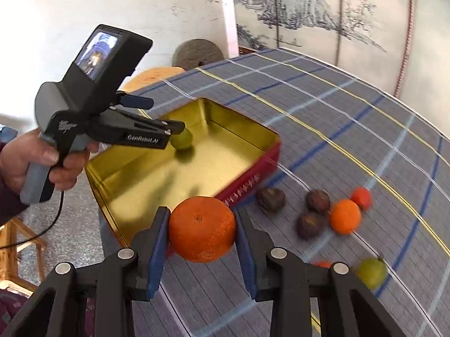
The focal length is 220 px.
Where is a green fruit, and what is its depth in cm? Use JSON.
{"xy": [182, 140], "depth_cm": 34.0}
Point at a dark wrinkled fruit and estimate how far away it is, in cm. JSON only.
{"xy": [318, 200], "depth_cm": 22.4}
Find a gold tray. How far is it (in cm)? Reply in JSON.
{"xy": [132, 181], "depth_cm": 31.3}
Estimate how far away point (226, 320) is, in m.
0.17
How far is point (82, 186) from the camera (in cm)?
114.4
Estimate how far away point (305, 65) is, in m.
0.56
